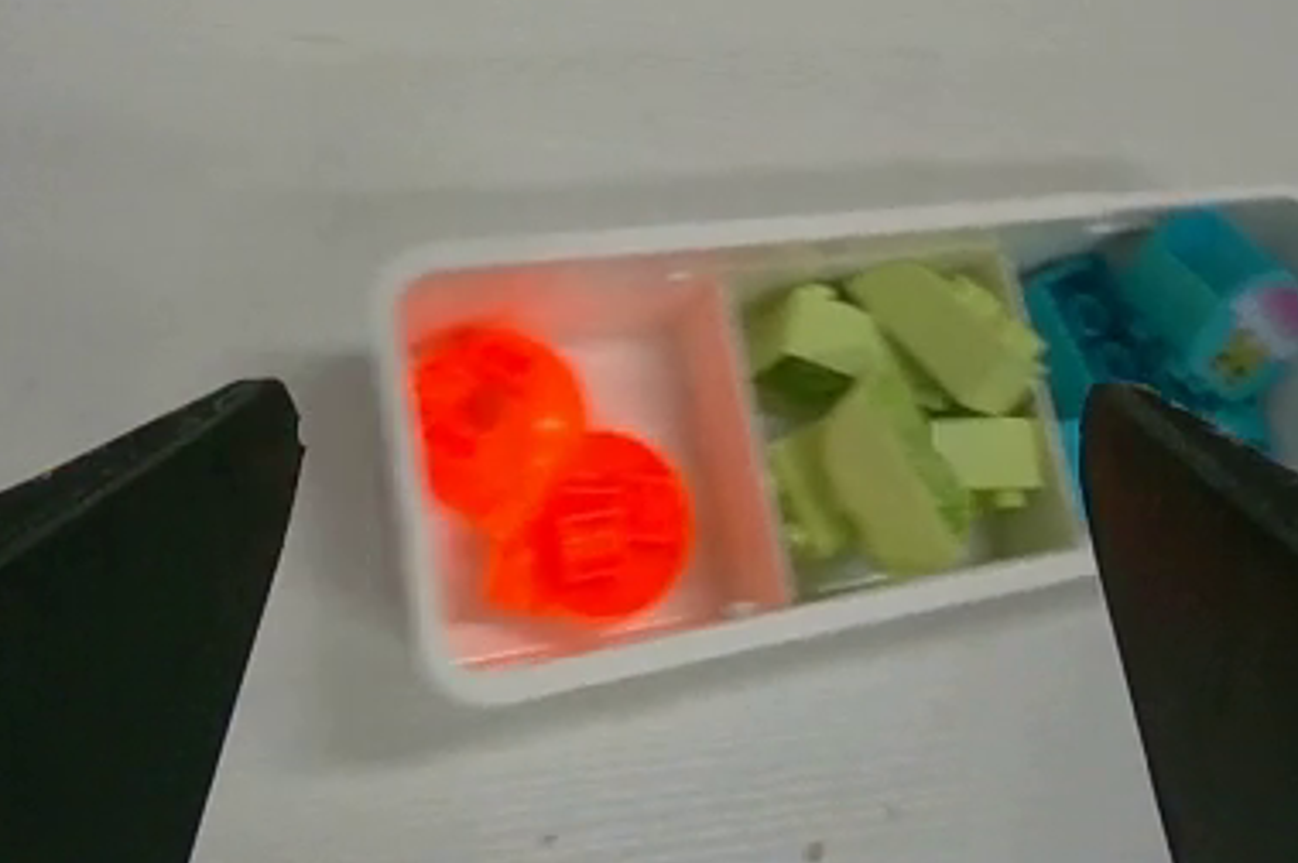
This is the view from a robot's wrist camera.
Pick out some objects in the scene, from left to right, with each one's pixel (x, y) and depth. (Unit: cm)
1. orange round object: [501, 409]; 32.2 cm
2. orange round object: [611, 532]; 32.6 cm
3. green block: [806, 344]; 34.9 cm
4. green block: [813, 525]; 33.6 cm
5. green block: [868, 457]; 33.8 cm
6. green block: [919, 309]; 35.3 cm
7. green block: [994, 457]; 36.0 cm

